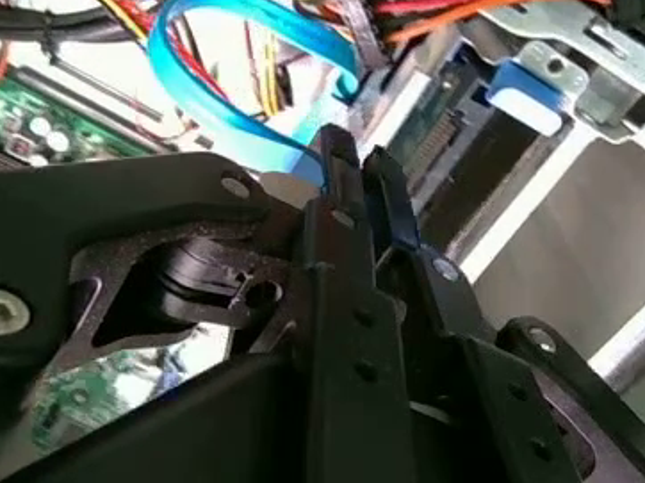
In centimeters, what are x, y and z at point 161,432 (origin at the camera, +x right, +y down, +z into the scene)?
(-1.7, 2.0, 7.3)

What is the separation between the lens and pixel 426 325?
0.11m

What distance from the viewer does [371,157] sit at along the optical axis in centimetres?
15.8

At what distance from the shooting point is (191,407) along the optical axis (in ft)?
0.26

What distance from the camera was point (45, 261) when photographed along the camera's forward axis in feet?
0.26

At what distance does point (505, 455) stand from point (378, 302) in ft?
0.09

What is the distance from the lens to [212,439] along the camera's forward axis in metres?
0.07

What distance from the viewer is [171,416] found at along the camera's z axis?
0.250ft

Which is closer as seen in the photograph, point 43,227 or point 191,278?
point 43,227

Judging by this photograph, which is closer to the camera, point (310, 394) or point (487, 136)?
point (310, 394)

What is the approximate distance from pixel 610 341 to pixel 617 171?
90 mm

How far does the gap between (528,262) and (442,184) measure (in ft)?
0.41

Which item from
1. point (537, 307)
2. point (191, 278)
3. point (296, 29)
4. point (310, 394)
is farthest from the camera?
point (537, 307)

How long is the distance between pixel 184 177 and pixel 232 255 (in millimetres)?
15

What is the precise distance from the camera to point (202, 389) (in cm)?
8.2

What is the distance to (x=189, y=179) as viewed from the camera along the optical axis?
4.32 inches

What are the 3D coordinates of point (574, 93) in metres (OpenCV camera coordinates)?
(0.057, -0.034, 0.160)

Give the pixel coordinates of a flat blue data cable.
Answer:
(168, 66)
